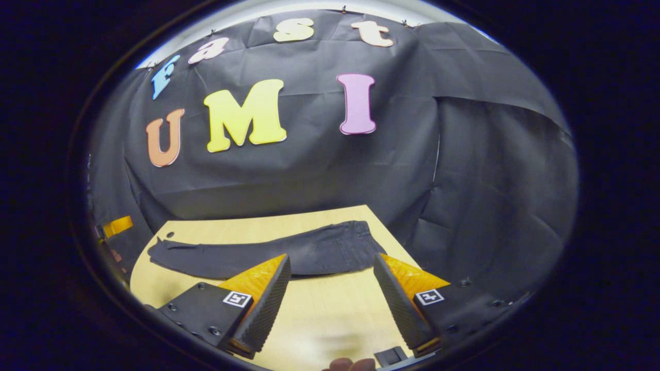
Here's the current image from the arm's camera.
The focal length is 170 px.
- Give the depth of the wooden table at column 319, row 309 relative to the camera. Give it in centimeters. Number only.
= 28.0
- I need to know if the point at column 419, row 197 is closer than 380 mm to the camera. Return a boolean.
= false
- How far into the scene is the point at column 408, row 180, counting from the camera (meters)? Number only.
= 0.766
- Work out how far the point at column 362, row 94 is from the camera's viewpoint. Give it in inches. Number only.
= 22.0
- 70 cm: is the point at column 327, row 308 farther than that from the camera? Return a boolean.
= false
